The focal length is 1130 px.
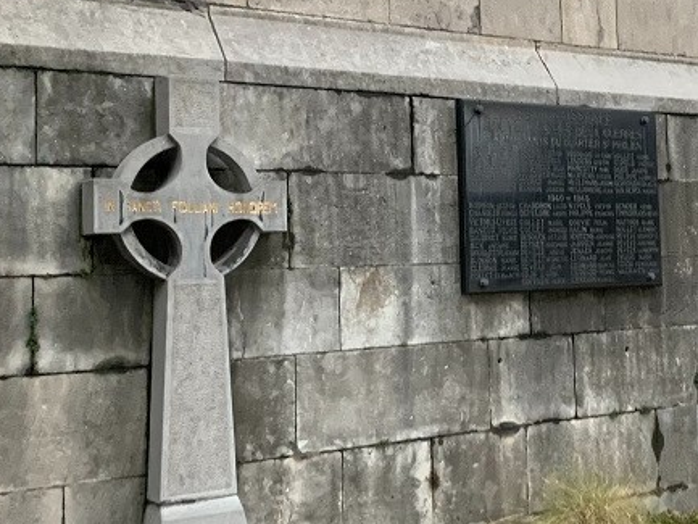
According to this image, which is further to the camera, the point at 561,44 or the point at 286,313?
the point at 561,44

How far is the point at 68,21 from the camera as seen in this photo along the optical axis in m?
5.27

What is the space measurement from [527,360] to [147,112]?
2426 mm

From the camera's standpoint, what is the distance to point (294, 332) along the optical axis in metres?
5.57

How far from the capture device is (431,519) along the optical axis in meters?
5.87

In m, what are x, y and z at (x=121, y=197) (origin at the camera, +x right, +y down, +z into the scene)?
(-0.95, -0.28, 5.02)

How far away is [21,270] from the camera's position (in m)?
5.01

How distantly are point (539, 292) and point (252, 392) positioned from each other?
176 cm

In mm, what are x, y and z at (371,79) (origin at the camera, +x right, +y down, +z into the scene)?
(117, -929, 5772)

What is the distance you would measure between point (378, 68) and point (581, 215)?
1.45 meters

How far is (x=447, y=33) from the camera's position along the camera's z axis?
627cm

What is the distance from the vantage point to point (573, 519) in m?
5.79

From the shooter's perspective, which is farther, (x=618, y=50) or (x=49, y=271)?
(x=618, y=50)

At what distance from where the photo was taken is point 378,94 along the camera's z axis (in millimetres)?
5798

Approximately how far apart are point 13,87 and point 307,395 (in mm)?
1916

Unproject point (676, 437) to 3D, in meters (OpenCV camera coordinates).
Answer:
(1.96, 1.07, 6.65)

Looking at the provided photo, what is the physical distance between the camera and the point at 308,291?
5.62 meters

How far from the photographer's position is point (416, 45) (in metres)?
6.09

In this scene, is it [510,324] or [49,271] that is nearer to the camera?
[49,271]

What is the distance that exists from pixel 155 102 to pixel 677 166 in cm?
323

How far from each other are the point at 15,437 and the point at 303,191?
66.6 inches
